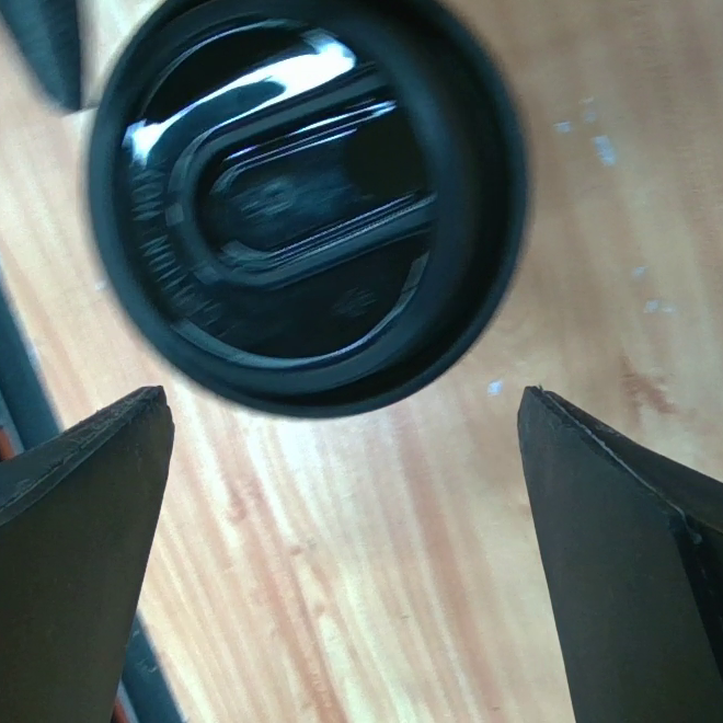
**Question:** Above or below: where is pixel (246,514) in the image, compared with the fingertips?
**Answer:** below

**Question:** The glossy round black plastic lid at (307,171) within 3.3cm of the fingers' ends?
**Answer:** no

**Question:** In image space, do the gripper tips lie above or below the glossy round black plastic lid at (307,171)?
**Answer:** below

